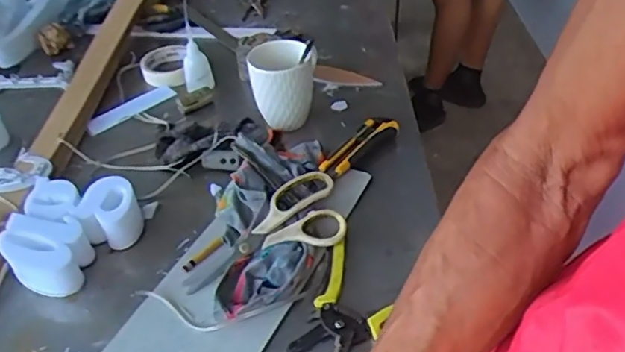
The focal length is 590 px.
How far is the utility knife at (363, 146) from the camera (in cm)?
74.6
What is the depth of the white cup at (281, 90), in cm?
79.4
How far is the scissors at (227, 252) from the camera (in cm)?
62.0
